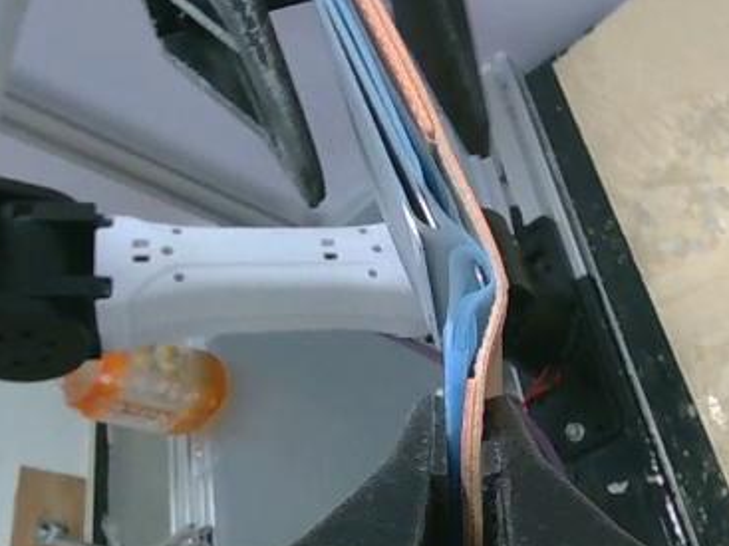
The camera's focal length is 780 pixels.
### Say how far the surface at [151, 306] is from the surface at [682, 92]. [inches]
roughly 16.3 in

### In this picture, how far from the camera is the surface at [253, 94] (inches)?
roughly 7.8 in

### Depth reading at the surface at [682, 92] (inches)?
roughly 22.9 in

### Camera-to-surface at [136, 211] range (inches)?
roughly 31.7 in

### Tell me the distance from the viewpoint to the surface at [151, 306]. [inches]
roughly 17.6 in

